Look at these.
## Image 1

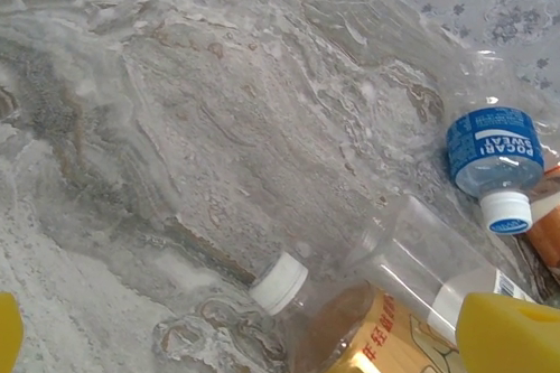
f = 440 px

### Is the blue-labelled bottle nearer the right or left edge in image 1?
right

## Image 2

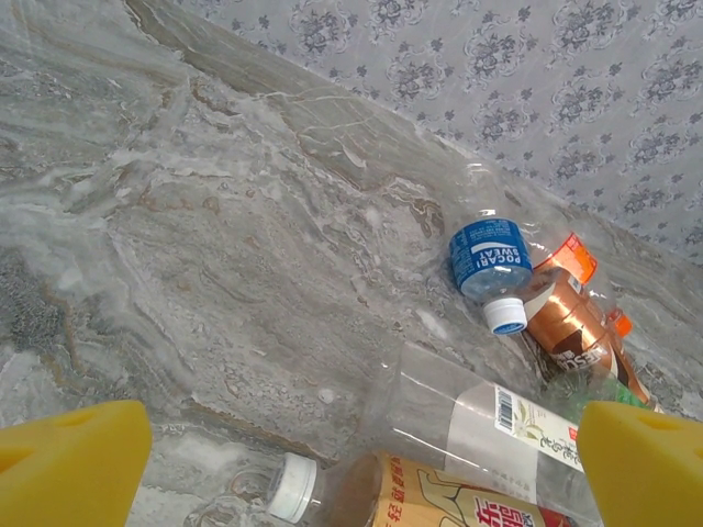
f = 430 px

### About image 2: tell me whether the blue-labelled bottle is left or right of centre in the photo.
right

